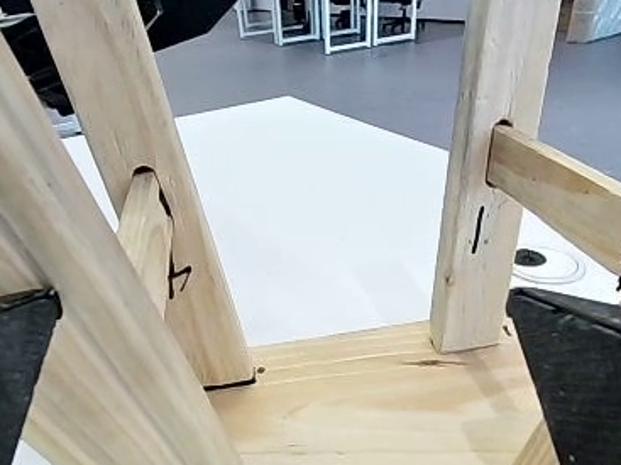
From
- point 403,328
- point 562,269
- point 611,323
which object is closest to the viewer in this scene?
point 611,323

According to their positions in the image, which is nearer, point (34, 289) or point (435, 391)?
point (34, 289)

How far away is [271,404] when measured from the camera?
0.253 metres

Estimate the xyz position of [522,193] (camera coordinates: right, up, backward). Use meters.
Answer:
(0.086, 0.015, -0.220)

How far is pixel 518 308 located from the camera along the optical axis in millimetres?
99

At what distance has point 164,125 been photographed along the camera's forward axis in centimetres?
20.8

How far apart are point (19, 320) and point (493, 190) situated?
0.700 feet

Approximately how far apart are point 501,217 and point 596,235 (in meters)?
0.070

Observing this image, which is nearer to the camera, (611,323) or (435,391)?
(611,323)

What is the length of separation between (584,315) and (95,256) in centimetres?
9.0

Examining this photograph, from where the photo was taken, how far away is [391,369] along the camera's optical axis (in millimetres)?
273

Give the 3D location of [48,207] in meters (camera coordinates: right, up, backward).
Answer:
(-0.049, 0.005, -0.094)

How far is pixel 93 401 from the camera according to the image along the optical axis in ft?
0.386

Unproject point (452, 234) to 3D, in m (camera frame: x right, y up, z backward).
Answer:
(0.069, -0.001, -0.256)

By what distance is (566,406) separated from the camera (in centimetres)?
8.4

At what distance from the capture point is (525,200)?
218 mm

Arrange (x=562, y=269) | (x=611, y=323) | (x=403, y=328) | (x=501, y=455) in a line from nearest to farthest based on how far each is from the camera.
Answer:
(x=611, y=323) < (x=501, y=455) < (x=403, y=328) < (x=562, y=269)

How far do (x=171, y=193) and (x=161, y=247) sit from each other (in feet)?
0.175

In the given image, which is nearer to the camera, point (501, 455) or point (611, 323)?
point (611, 323)

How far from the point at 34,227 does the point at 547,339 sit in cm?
9.4

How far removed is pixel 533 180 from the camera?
0.213 meters

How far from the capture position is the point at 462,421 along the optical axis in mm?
238
